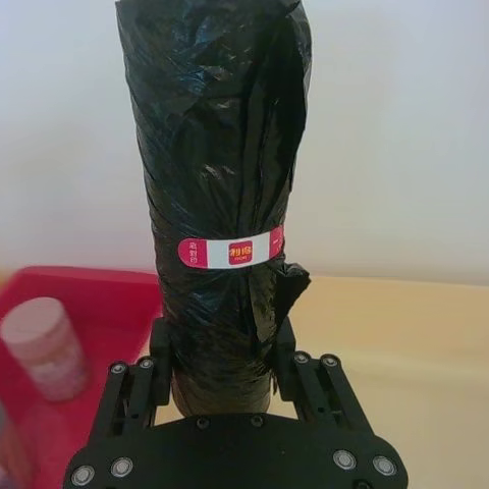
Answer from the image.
What is the longest dimension of the pink-lidded jar near (37, 333)? A rough figure will do. Answer in a sentence.
My estimate is 9 cm.

Work out how far the pink-lidded jar near (37, 333) is from the camera's viewpoint. A rough figure will do. Tell me briefly.
Looks like 30 cm.

How far does the camera sit from the garbage bag near (218, 68)? A rough figure will do. Tell me briefly.
Somewhere near 8 cm.

